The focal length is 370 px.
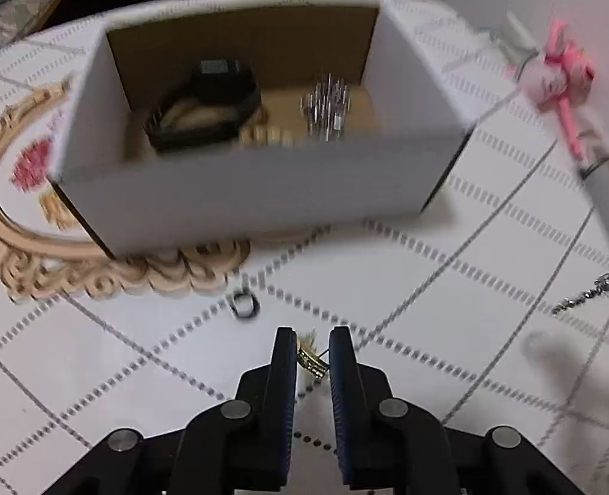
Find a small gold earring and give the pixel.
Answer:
(310,356)

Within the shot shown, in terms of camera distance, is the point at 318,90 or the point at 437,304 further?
the point at 318,90

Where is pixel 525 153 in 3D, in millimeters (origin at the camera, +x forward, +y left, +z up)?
(239, -170, 71)

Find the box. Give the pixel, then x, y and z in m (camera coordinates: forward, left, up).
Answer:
(258, 187), at (0.152, 0.019, 0.025)

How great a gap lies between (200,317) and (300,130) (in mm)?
129

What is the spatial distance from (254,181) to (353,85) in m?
0.146

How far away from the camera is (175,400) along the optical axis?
0.491ft

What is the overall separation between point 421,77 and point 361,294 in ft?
0.383

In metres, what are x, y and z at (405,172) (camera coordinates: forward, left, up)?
(0.164, -0.047, 0.035)

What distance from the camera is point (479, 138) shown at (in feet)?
0.788

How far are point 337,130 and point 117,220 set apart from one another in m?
0.142

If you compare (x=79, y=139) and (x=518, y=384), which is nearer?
(x=79, y=139)

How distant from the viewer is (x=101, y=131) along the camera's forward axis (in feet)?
0.545

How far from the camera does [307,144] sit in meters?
0.132

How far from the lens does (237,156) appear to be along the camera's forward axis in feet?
0.426

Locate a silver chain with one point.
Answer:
(605, 284)

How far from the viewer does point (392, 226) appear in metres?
0.199

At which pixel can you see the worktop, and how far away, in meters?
[426,266], 0.190 meters

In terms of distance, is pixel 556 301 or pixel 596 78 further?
pixel 596 78

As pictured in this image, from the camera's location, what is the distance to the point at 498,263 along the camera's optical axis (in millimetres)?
194

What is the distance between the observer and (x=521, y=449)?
2.45 inches
